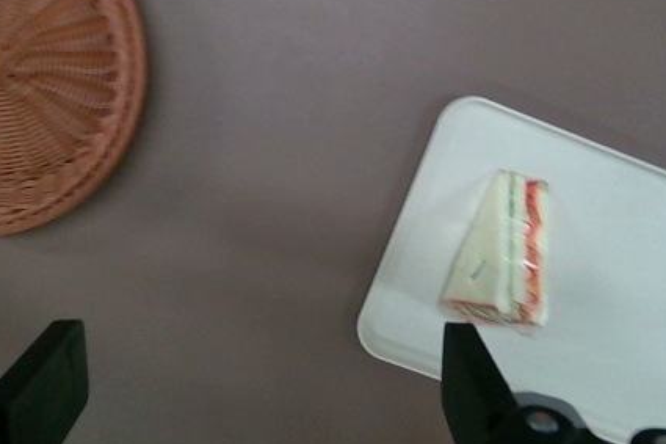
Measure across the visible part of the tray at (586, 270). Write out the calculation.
Physical size ≈ 24.0 cm
Opposite edges: (539, 391), (631, 158)
Size in the image = √((631 - 539)² + (391 - 158)²) = 251 px
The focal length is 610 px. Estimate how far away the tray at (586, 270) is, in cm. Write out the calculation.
Depth = focal length × physical size / size in the image = 610 × 24.0 / 251 = 58.3 cm
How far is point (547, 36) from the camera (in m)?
0.560
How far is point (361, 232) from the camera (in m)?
0.574
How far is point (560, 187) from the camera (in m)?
0.571
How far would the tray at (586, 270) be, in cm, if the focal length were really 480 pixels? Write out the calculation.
Depth = focal length × physical size / size in the image = 480 × 24.0 / 251 = 45.9 cm
